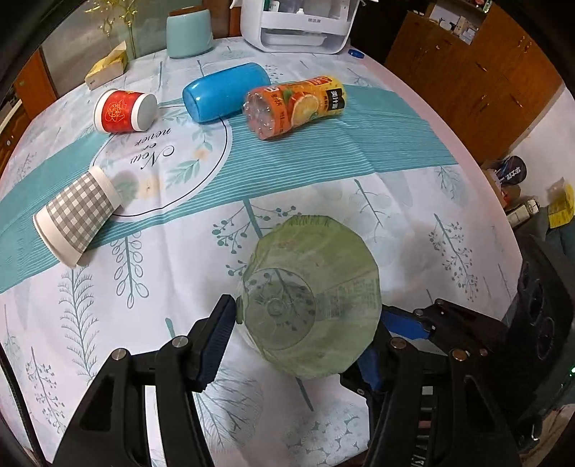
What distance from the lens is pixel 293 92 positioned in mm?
203

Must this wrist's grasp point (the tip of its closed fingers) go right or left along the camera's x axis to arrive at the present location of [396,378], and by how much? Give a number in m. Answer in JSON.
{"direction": "right", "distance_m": 0.037}

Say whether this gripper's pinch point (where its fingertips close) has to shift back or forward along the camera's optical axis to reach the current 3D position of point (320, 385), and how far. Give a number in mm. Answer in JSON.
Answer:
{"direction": "forward", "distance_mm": 23}

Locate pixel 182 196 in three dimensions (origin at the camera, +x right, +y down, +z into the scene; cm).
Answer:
(-10.3, -4.7, 20.0)

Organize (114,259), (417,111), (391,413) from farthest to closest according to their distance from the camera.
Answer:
(417,111)
(114,259)
(391,413)

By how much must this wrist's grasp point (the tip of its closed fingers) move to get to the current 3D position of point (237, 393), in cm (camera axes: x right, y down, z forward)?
(-3.8, 8.3, 1.1)

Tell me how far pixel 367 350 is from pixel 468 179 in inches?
16.52

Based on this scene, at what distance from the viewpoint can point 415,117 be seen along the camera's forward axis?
0.34 m

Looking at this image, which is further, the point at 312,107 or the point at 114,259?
the point at 312,107

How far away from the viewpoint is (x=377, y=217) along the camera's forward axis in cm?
22.5

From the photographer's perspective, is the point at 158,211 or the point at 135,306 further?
the point at 158,211

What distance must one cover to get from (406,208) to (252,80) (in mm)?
248

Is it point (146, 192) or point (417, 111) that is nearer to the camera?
point (146, 192)

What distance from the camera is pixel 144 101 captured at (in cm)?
19.1

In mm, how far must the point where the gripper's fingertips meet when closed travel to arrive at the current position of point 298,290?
59

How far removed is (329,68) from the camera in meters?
0.37

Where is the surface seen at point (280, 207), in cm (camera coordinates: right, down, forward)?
(-0.5, -3.5, 21.1)

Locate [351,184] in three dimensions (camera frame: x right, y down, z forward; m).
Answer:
(0.074, -0.067, 0.236)

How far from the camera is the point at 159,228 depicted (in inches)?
7.23

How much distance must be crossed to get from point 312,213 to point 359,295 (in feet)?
0.48

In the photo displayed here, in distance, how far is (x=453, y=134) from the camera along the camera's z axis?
14.38 inches

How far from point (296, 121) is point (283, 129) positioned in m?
0.02

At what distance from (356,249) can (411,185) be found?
240 mm

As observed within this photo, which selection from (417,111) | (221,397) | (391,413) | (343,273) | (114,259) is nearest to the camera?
(391,413)

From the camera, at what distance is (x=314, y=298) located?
0.245 feet

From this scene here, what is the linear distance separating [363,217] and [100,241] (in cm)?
27.8

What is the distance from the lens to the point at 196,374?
63mm
